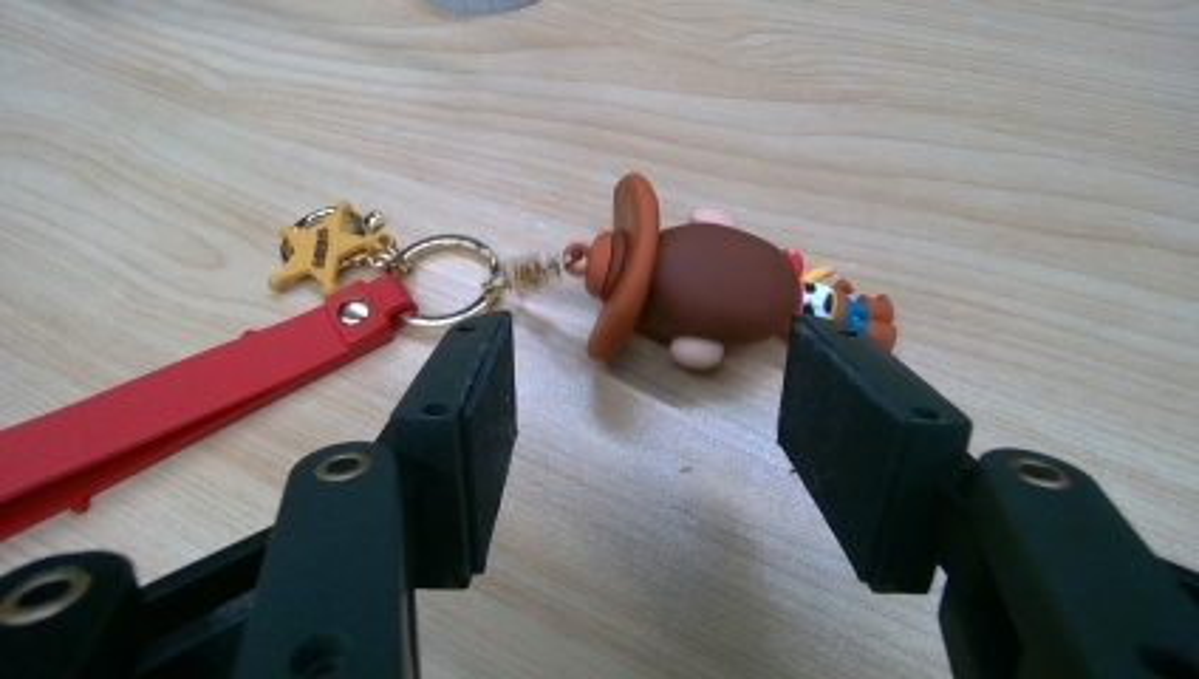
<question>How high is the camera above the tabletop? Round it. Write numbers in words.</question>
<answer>twelve centimetres</answer>
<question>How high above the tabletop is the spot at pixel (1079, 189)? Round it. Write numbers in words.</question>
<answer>zero centimetres</answer>
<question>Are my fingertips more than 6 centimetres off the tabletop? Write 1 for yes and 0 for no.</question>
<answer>0</answer>
